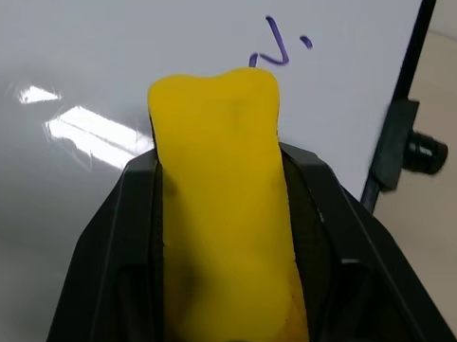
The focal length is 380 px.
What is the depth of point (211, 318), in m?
0.078
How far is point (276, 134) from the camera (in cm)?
9.5
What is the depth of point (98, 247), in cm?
6.6
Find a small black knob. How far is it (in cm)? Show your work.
Location: (423, 153)
Edges: (419, 172), (431, 136)
Size in pixels = √((431 - 419)² + (172 - 136)²) = 38 px
Actual size ≈ 1.4 cm
Depth = focal length × actual size / size in pixels = 380 × 1.4 / 38 = 14.0 cm
